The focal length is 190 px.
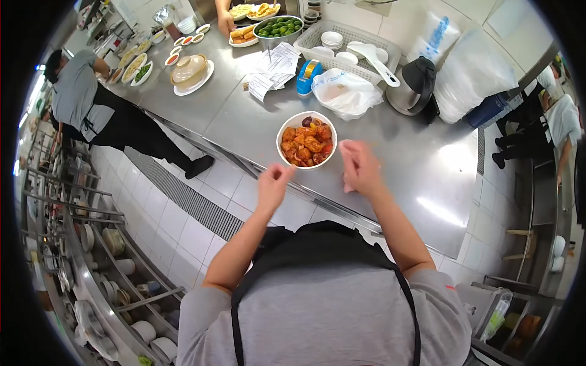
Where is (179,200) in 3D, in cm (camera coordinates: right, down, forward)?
(-110.2, 18.0, 141.5)

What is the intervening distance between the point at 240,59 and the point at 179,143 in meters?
1.26

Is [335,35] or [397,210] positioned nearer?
[397,210]

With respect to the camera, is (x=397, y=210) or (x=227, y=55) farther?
(x=227, y=55)

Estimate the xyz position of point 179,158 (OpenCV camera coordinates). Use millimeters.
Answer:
(-1042, -192, 1339)

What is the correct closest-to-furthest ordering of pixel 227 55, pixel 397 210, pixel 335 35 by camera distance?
pixel 397 210
pixel 335 35
pixel 227 55

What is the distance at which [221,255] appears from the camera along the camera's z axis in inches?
12.98

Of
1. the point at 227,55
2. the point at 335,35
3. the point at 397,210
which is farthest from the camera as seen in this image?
the point at 227,55

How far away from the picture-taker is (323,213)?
1321 millimetres

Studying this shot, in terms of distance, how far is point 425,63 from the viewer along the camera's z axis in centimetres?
33.4

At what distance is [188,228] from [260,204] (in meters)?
1.35

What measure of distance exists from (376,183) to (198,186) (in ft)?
4.92

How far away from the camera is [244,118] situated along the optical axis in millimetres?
540

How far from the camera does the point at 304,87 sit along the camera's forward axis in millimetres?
501

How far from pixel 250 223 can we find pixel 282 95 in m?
0.40

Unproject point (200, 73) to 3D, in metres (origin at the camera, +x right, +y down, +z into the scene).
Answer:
(-0.379, -0.398, 0.535)

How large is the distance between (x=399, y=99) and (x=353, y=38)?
0.993 feet

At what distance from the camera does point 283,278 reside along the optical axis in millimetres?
223

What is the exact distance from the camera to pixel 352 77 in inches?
19.05

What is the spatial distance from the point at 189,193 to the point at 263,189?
1.41 metres

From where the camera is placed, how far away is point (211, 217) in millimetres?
1357

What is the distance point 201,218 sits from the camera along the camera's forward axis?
1.37m
